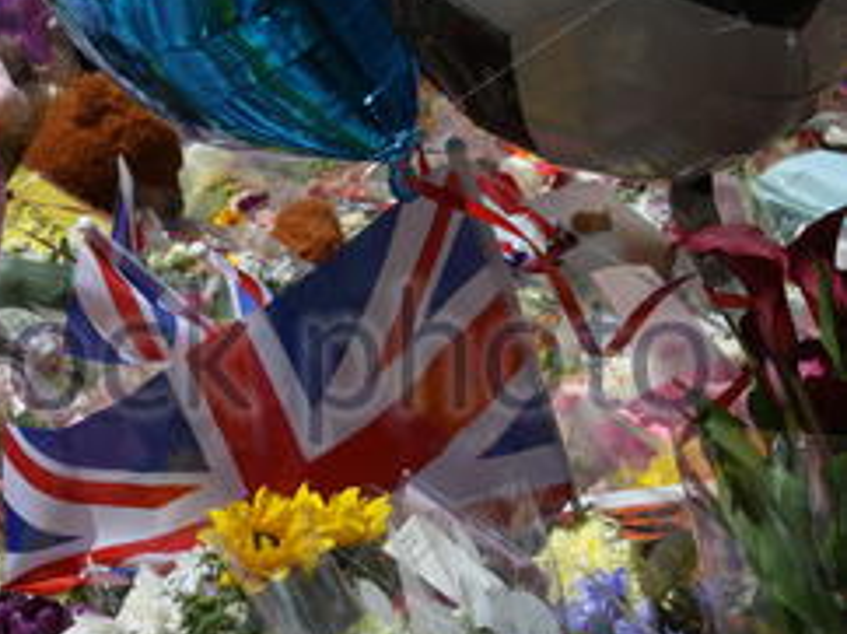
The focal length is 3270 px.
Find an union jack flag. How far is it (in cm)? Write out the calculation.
Position in the image: (306, 404)
Edges: (12, 516), (523, 327)
Size in the image = √((523 − 12)² + (516 − 327)²) = 545 px
Actual size ≈ 41.3 cm
Depth = focal length × actual size ÷ size in the image = 3270 × 41.3 ÷ 545 = 247.8 cm
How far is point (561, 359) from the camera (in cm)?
271.9
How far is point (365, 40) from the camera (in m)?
2.826
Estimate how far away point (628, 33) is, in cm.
249.1
